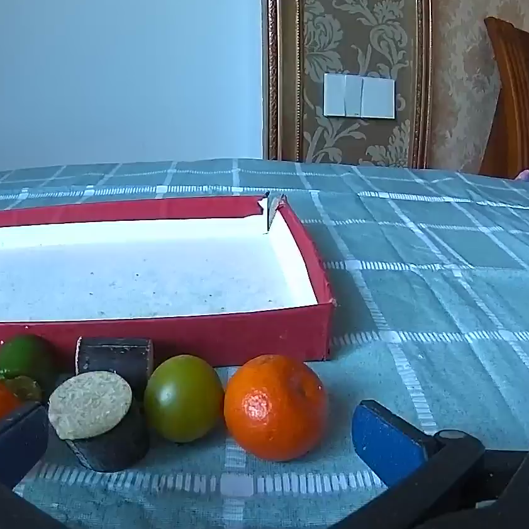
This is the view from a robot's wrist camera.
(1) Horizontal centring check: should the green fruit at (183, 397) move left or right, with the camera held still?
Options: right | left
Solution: right
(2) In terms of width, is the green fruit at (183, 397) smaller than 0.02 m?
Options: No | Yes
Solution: No
